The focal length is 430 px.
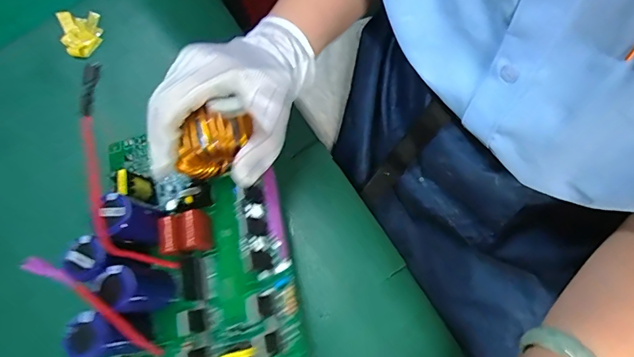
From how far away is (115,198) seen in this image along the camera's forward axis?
300 millimetres

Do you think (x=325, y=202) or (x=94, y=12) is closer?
(x=325, y=202)

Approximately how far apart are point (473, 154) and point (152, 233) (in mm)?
277

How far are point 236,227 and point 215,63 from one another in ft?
0.398

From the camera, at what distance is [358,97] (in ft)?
1.575

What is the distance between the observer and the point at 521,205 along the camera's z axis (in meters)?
0.372

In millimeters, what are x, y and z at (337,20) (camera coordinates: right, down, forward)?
(20, -149, 397)

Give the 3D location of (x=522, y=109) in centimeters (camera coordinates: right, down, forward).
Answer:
(14.0, -4.7, 28.0)

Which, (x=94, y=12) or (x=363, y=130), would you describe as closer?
(x=94, y=12)

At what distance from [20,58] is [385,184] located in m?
0.366

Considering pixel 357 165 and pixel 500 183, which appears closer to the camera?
pixel 500 183

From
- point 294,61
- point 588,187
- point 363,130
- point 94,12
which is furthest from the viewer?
point 363,130

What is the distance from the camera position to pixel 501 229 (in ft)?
1.294

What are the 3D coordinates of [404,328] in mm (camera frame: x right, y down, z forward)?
(64, 109, 311)

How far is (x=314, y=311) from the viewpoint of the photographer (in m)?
0.316

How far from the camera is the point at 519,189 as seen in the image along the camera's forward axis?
368 mm

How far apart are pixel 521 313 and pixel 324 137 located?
11.82 inches

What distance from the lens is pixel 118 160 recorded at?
36.7cm

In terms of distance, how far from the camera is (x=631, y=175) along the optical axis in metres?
0.254

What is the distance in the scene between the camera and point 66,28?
1.342 feet

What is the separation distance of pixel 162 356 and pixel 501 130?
11.40 inches

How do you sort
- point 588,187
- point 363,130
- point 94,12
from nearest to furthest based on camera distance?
point 588,187
point 94,12
point 363,130

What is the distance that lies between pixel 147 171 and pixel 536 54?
0.303m
